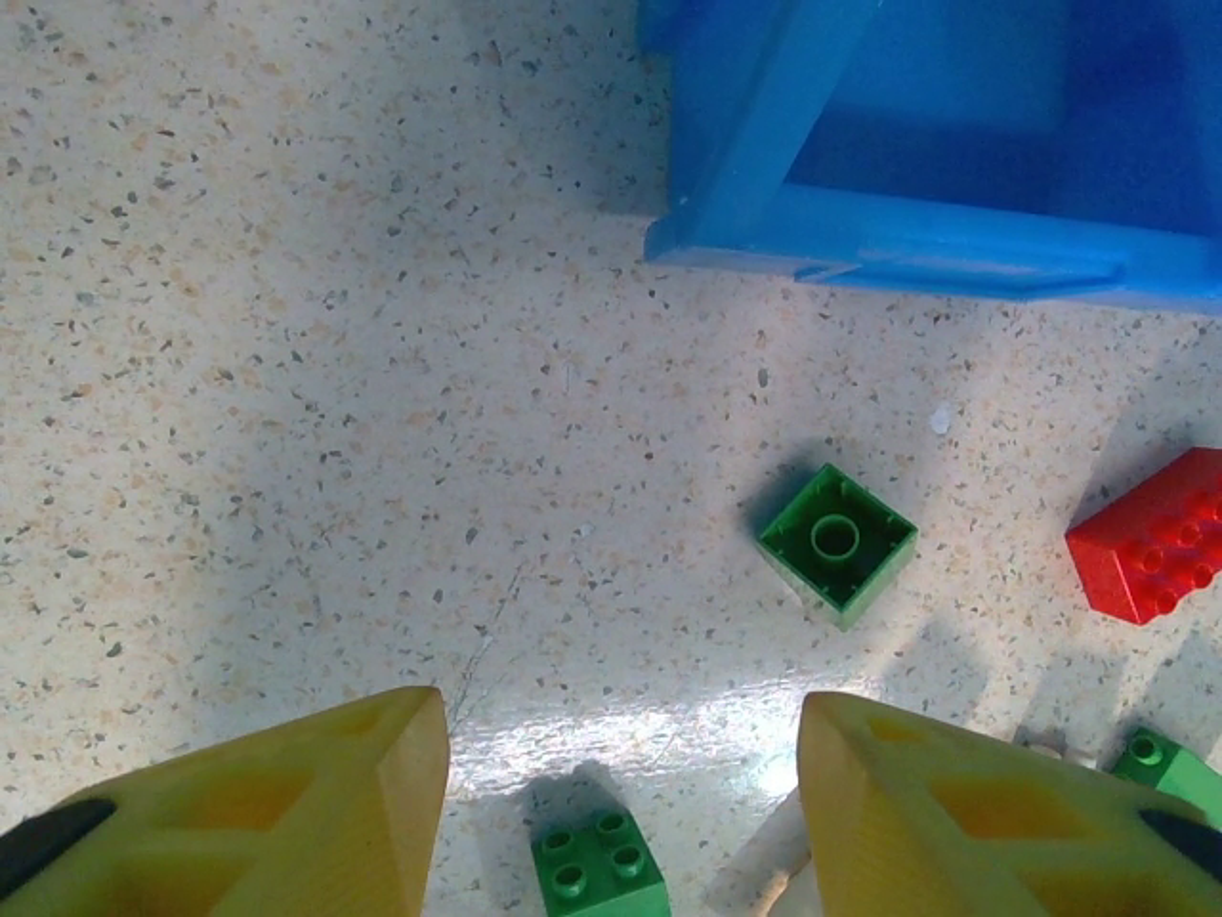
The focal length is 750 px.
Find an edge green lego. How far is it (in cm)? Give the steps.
Position in the image: (596, 870)
Endpoints: (540, 888), (653, 860)
Apparent size = sqrt((653 - 540)^2 + (888 - 860)^2) = 116 px
Real size ≈ 3.1 cm
Distance = focal length * real size / apparent size = 750 * 3.1 / 116 = 20.0 cm
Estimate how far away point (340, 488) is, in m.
0.192
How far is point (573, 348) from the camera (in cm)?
20.3
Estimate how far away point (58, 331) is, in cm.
17.2
